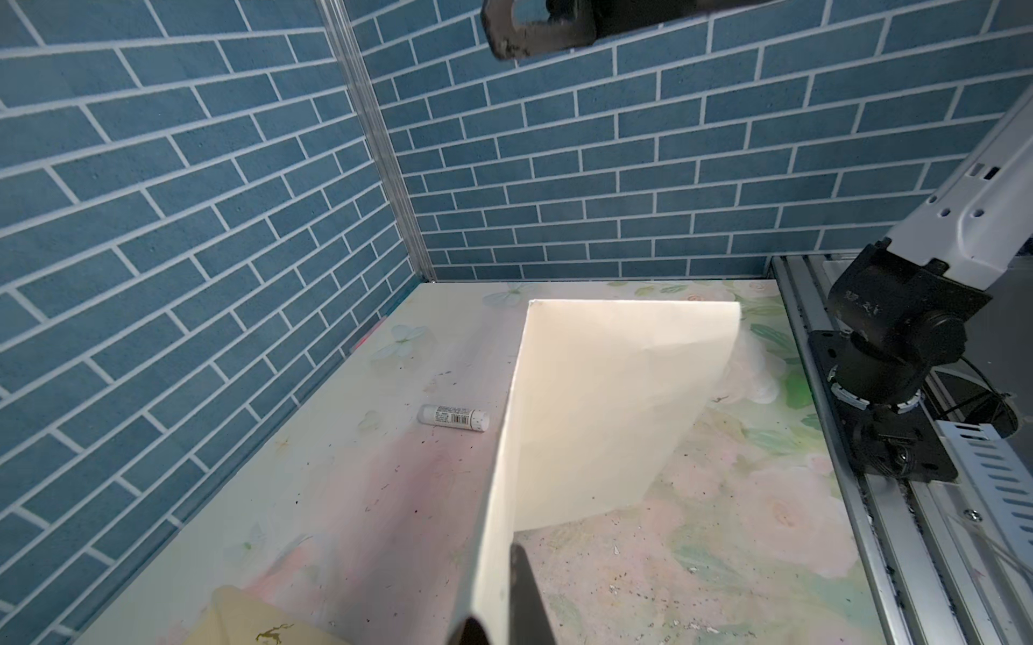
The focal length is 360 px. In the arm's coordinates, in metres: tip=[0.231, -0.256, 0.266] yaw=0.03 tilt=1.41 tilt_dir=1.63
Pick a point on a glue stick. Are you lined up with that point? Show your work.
Glue stick: at (453, 417)
Where the gripper would land if it went straight down: (499, 562)
Gap right in the image ≈ -0.112 m
Gap up in the image ≈ 0.299 m
Image right, in the arm's axes = (cos(yaw), sin(yaw)) = (cos(0.03), sin(0.03)) = (1.000, 0.030)
Image up, in the arm's axes = (-sin(yaw), cos(yaw)) = (-0.030, 1.000)
Move = gap right * image right + gap up * image up = -0.112 * (1.000, 0.030) + 0.299 * (-0.030, 1.000) = (-0.121, 0.296) m
Target = tip + move = (0.231, -0.256) + (-0.121, 0.296) = (0.110, 0.040) m
Length of the move = sqrt((-0.121)^2 + 0.296^2) = 0.320 m
Lined up (within 0.02 m)? 0.320 >= 0.02, so no
